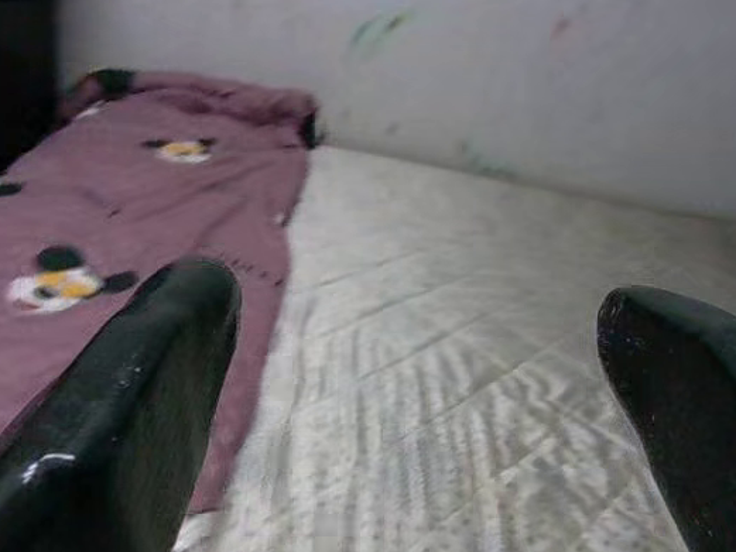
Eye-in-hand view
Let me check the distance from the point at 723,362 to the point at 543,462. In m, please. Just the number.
0.610
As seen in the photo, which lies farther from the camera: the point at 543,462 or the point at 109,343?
point at 543,462
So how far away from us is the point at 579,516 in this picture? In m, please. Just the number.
0.575
